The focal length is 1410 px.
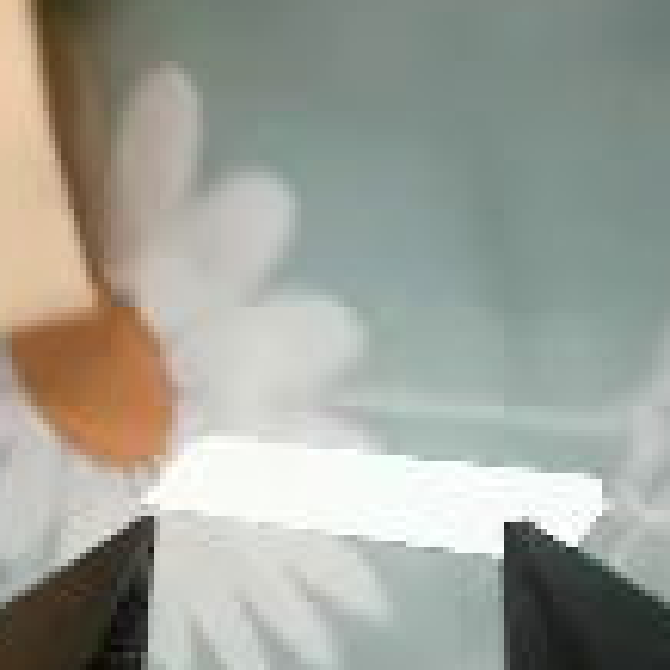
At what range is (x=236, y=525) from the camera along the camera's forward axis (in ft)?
0.812

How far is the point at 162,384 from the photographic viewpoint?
0.791 feet

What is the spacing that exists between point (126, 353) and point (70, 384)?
1.9cm

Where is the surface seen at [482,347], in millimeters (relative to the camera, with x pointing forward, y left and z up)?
(195, -20, -2)

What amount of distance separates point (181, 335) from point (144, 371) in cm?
1.4

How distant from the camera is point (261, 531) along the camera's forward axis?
0.244 m

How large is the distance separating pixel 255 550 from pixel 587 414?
3.13 inches

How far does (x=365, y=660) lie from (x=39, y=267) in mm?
87

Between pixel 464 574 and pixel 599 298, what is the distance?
0.058m

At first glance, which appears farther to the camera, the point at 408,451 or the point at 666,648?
the point at 408,451

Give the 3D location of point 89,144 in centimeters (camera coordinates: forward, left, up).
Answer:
(22.4, 3.9, 3.1)

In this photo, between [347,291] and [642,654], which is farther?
[347,291]

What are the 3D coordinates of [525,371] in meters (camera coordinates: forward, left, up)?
(0.193, -0.026, -0.005)

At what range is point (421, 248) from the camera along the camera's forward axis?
0.635ft

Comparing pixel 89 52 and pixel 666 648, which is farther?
pixel 89 52

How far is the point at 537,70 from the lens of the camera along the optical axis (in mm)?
170

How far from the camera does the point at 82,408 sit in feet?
0.849

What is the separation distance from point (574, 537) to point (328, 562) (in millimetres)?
51

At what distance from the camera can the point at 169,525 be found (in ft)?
0.851

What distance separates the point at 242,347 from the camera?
8.85 inches

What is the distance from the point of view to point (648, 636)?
15.4 cm
